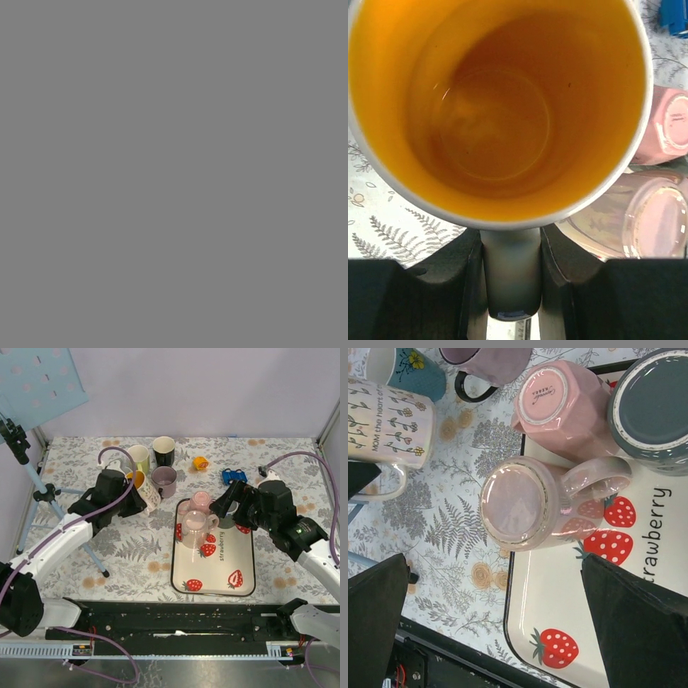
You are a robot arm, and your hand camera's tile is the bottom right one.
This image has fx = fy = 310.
### distance left right from fingers to the upside-down grey mug located at column 673, row 404?
A) 12.8 centimetres to the right B) 12.8 centimetres to the left
A

### Measured only along the gripper's pointing direction, how far away from the fingertips is the upside-down grey mug located at column 673, row 404?
A) 12.1 centimetres B) 8.0 centimetres
A

